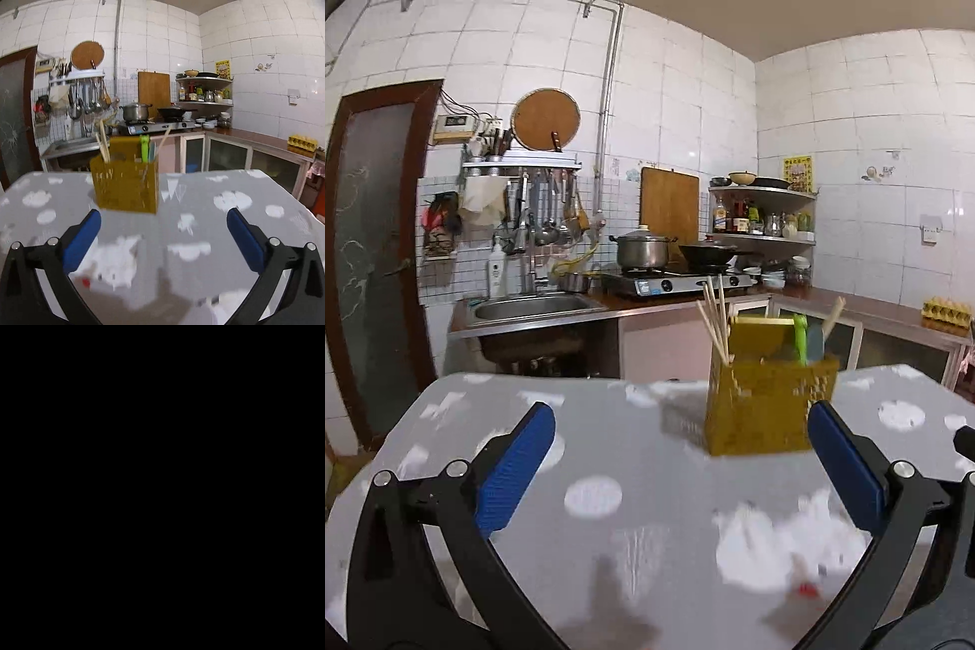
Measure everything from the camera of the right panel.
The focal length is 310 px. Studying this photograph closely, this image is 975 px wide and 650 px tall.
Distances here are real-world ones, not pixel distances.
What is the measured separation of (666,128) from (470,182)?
1.222 metres

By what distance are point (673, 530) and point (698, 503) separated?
0.046m

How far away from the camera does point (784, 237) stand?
1837 mm

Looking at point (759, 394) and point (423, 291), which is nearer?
point (759, 394)

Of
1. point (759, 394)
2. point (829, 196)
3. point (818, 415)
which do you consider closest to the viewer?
point (818, 415)

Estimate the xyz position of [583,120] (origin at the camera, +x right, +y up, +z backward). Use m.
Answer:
(-0.388, 1.093, -1.381)

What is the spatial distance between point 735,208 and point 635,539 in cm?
202.3

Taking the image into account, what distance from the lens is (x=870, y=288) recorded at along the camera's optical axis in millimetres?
1575

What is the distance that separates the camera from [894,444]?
12.75 inches

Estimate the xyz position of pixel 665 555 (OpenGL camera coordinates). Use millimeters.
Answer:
(8, -205, -218)

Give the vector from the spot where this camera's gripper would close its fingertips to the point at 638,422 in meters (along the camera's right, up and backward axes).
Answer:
(-0.030, -0.108, -0.301)

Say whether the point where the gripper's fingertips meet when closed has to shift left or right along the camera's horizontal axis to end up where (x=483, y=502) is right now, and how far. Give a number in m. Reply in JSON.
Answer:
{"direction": "left", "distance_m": 0.056}

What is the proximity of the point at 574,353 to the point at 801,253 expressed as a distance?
1.706m

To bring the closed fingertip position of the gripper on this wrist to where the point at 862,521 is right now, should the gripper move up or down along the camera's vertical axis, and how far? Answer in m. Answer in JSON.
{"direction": "down", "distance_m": 0.022}

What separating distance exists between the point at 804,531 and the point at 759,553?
56mm

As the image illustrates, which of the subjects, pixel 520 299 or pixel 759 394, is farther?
pixel 520 299

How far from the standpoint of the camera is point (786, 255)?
205.6cm

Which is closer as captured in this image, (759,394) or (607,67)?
(759,394)

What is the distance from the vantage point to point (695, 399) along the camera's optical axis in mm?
492

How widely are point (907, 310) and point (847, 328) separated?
48.5 centimetres

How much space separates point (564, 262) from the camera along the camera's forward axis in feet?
4.863

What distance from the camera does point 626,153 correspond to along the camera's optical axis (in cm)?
157.0

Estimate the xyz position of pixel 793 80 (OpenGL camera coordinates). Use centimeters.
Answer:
(106.6, 191.4, -164.7)

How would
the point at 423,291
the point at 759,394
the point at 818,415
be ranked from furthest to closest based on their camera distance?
the point at 423,291
the point at 759,394
the point at 818,415

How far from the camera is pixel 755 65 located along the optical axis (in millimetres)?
1883

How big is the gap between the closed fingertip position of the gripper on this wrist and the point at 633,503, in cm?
21.8

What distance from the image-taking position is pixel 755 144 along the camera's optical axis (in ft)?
6.860
